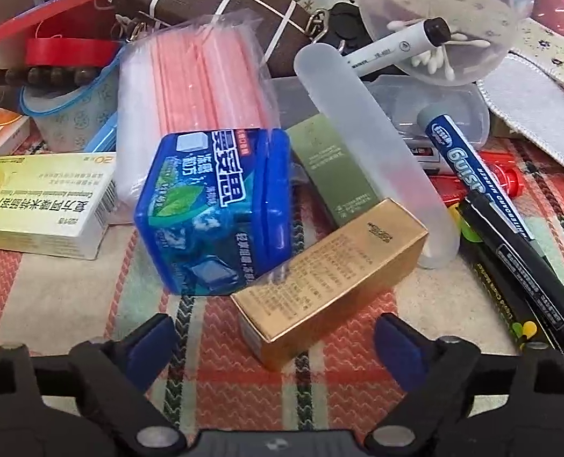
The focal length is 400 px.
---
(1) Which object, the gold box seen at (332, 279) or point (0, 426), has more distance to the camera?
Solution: the gold box seen at (332, 279)
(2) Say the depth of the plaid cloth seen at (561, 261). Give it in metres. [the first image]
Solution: about 0.173 metres
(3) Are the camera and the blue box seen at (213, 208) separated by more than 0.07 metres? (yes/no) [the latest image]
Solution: yes
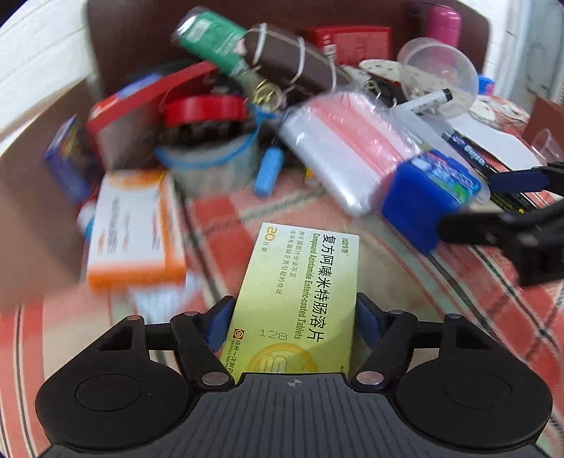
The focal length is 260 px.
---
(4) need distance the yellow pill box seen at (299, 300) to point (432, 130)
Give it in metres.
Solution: about 0.226 metres
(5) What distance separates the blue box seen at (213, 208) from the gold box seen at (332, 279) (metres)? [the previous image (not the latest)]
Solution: about 0.050 metres
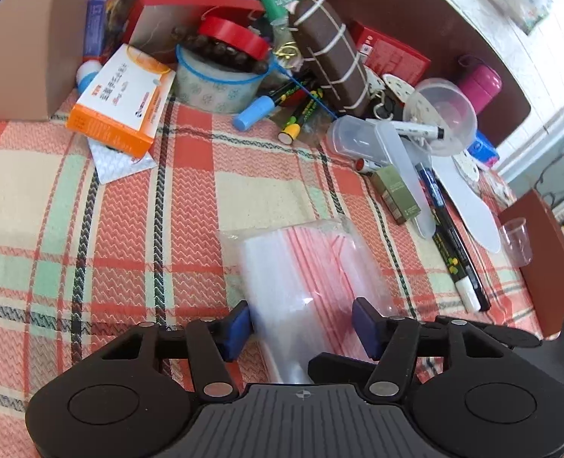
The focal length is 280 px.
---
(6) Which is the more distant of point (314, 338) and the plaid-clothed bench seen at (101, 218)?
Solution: the plaid-clothed bench seen at (101, 218)
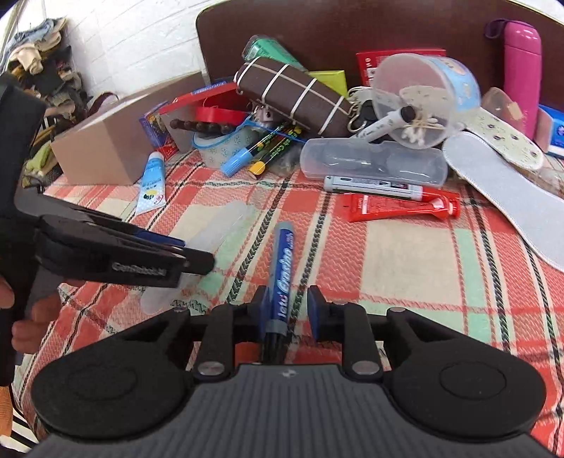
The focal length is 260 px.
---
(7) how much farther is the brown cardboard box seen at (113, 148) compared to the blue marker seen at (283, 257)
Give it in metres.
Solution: about 0.128 metres
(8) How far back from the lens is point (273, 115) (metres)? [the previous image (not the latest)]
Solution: about 0.277 metres
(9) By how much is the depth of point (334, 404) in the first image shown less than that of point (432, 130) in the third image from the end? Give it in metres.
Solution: 0.093 metres
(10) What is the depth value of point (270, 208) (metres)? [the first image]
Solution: about 0.139 metres
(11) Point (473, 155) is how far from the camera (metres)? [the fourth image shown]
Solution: about 0.220 metres
